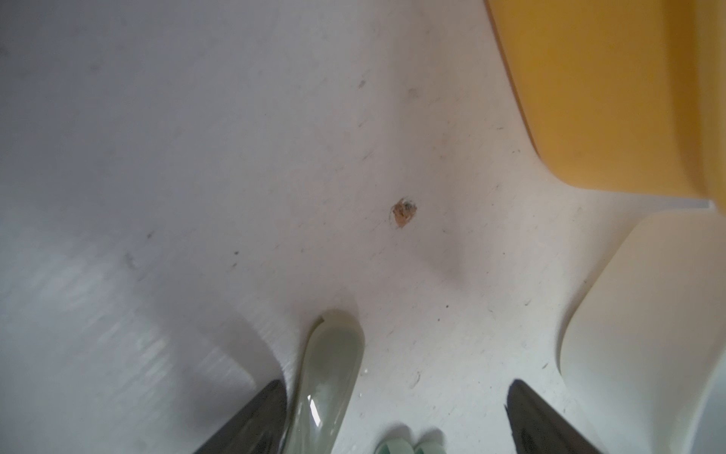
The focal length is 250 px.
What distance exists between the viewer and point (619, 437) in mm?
134

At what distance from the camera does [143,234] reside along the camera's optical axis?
7.4 cm

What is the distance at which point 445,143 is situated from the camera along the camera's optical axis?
0.111m

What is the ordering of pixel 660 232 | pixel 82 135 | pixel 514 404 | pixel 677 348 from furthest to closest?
pixel 660 232, pixel 677 348, pixel 514 404, pixel 82 135

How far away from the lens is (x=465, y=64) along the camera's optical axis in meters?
0.108

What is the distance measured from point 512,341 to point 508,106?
122 millimetres

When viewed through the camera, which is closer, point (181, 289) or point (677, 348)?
point (181, 289)

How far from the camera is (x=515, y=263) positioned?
14.1 cm

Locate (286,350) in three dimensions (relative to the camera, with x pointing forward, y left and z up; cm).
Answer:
(9.7, 3.7, -3.9)

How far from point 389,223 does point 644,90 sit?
0.279 ft

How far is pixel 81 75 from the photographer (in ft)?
0.211

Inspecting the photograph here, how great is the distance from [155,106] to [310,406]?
104mm

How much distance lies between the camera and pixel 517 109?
0.402 feet

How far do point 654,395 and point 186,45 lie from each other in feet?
0.730

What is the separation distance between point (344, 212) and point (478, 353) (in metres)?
0.106

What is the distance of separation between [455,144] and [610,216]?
13.6 cm

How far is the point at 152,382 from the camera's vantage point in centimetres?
8.1

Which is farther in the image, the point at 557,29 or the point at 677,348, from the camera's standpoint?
the point at 677,348

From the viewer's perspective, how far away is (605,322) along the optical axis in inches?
5.87

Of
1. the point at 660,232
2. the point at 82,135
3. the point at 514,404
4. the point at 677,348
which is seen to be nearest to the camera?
the point at 82,135

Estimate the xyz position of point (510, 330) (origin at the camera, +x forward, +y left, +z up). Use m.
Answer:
(0.150, -0.074, -0.048)

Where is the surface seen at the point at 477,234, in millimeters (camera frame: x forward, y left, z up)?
(127, -47, 4)

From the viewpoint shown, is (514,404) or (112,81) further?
(514,404)
